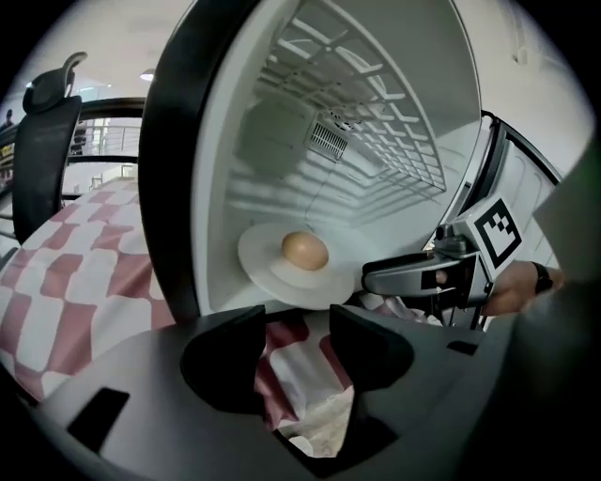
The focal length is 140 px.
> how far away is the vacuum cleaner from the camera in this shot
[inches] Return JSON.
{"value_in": null}
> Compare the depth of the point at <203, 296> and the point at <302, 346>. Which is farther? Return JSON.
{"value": "point at <302, 346>"}
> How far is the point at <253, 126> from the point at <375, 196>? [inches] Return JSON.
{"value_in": 12.8}
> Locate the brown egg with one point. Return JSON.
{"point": [305, 251]}
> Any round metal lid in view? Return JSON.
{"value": false}
